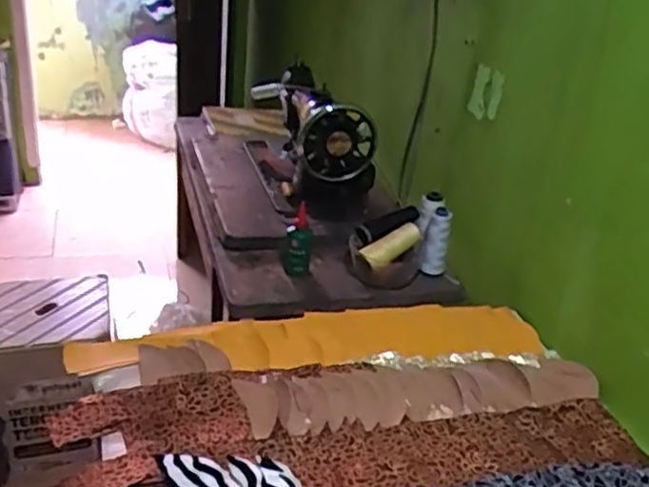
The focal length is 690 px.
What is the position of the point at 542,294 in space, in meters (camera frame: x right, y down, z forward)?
(0.335, 0.078, 1.055)

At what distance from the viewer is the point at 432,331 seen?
0.965 metres

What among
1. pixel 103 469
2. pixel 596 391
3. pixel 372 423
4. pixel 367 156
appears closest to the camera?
pixel 103 469

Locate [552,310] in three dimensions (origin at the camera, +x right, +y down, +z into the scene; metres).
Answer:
(0.342, 0.101, 1.031)

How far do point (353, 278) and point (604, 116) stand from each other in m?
0.456

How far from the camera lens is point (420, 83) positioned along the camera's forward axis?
1.451 meters

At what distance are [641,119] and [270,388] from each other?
1.830 feet

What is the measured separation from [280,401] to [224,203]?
680 millimetres

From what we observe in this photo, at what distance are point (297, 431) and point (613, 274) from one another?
1.474 feet

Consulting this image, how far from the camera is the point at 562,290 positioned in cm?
100.0

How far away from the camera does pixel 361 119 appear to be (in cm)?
121.7

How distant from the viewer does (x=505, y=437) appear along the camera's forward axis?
0.807 m

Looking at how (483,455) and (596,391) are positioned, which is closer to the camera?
(483,455)

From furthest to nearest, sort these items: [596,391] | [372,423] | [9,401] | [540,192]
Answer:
1. [9,401]
2. [540,192]
3. [596,391]
4. [372,423]

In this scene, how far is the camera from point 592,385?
2.932 feet

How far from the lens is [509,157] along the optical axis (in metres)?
1.127

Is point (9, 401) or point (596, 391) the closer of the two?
point (596, 391)

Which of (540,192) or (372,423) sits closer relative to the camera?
(372,423)

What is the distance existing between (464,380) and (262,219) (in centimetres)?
55.5

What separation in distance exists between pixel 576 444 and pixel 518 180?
0.448 metres

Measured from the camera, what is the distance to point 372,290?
3.684ft

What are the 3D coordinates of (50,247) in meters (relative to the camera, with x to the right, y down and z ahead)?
(-1.043, 0.016, 2.620)

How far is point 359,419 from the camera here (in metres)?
0.810
